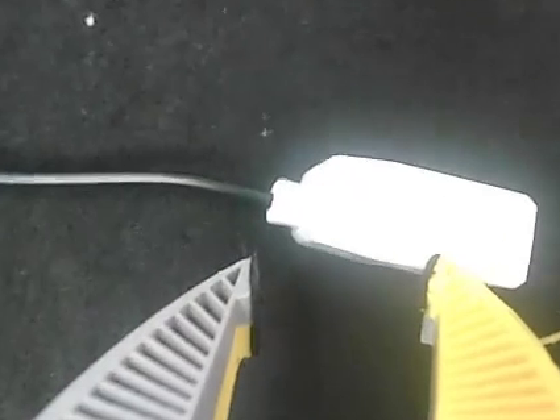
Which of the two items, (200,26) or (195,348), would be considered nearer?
(195,348)

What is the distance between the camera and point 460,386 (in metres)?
0.09

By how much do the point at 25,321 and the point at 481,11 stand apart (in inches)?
4.97

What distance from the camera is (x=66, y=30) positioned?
0.429 ft

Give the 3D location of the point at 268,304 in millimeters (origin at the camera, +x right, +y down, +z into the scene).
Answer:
(-3, 22, 140)

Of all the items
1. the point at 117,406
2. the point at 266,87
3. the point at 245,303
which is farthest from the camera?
the point at 266,87

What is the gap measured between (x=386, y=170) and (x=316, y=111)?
21 millimetres

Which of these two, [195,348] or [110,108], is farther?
[110,108]

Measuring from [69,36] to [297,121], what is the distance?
0.05m

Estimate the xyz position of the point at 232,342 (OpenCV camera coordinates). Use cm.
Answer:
(-0.9, 2.4, 11.0)

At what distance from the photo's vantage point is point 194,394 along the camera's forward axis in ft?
0.30

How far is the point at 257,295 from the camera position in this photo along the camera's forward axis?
131 mm

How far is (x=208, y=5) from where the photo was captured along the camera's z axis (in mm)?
134

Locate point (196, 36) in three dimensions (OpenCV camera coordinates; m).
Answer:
(-0.018, -0.039, 0.134)

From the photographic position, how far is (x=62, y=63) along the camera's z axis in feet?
0.43

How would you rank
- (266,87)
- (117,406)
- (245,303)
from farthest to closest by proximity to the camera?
(266,87)
(245,303)
(117,406)

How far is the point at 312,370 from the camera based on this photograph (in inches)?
5.61

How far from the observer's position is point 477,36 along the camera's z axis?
142 millimetres

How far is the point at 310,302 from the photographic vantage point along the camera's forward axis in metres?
0.14

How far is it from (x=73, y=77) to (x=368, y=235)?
7.3 cm

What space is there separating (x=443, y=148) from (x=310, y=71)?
0.04 metres

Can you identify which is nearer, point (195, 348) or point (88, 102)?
point (195, 348)

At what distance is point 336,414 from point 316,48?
8.6cm
